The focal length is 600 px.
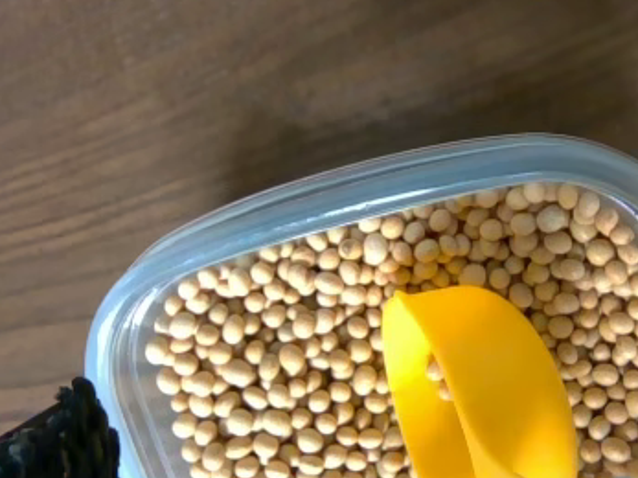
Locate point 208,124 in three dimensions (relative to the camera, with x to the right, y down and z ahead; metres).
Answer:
(-0.039, -0.042, 0.221)

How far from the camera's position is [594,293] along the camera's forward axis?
0.157 meters

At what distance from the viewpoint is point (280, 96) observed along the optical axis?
0.212m

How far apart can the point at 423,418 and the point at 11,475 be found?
0.110 metres

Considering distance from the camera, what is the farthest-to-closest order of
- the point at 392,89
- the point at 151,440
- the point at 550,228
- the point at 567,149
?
1. the point at 392,89
2. the point at 151,440
3. the point at 550,228
4. the point at 567,149

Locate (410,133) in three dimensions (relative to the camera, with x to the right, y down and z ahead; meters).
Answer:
(0.032, -0.037, 0.204)

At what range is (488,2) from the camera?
188 millimetres

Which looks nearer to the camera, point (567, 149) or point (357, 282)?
point (567, 149)

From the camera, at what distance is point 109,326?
165 mm

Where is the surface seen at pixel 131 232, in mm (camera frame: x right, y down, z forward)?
(-71, -3, 239)

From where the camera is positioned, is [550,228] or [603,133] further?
[603,133]

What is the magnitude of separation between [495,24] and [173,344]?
14.2cm

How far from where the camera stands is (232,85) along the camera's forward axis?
216mm

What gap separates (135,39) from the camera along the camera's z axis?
0.221 m

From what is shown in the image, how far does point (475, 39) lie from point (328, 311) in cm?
10.1

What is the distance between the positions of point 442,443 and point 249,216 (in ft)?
0.258

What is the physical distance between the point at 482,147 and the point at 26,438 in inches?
4.02

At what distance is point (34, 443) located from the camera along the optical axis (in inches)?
3.19

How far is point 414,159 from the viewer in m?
0.138

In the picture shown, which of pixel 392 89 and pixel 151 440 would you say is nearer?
pixel 151 440

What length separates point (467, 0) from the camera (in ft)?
0.621

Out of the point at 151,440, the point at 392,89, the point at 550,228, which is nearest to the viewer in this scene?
the point at 550,228

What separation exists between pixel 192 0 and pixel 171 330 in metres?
0.116
